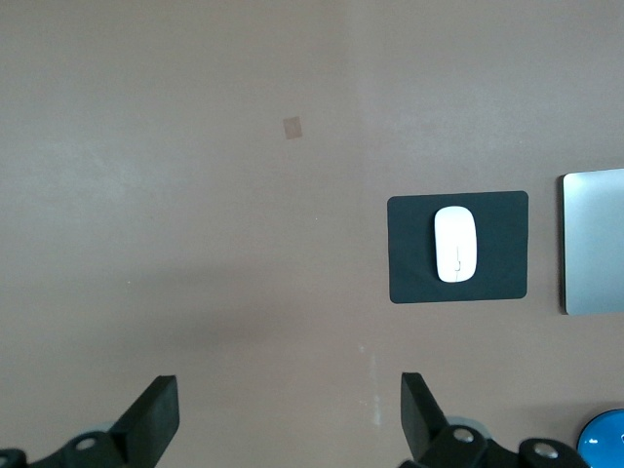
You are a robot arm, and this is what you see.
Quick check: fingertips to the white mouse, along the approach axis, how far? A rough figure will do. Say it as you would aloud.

Three hundred eighty-five millimetres

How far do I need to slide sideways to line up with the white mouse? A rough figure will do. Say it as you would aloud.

Right: two hundred thirteen millimetres

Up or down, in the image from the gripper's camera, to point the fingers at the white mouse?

Up

